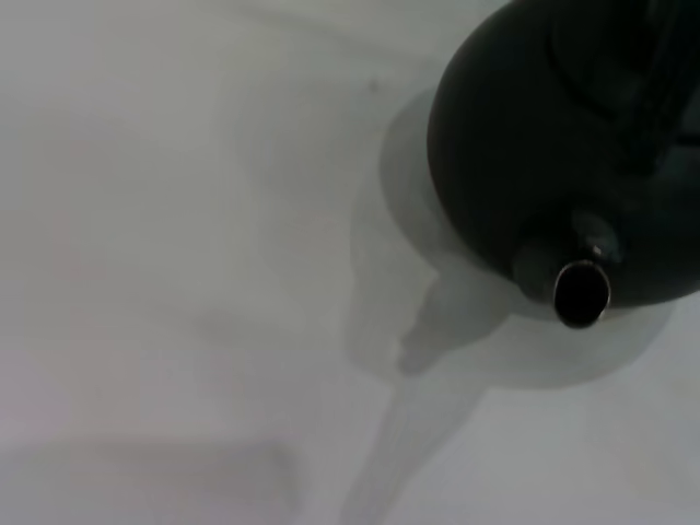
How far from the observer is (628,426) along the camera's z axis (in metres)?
0.239

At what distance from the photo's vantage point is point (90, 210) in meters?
0.265

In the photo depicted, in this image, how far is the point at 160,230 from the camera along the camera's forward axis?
26.2 centimetres

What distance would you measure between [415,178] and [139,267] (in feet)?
0.380

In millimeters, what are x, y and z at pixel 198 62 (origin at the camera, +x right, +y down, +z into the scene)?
(-64, -90, 297)

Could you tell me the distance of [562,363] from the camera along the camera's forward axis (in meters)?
0.248

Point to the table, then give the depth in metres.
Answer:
(165, 275), 0.255 metres

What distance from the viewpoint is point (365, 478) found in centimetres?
22.7

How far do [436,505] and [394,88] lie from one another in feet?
0.574

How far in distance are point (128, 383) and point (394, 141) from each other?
0.473 feet

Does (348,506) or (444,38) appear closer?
(348,506)

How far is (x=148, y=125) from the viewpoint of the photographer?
282 millimetres

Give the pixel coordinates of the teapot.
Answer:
[514, 153]

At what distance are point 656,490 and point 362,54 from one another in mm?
212

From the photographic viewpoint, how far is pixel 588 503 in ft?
0.745

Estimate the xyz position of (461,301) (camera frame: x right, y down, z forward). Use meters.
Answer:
(0.045, 0.014, 0.256)

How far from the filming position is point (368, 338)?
0.247 m
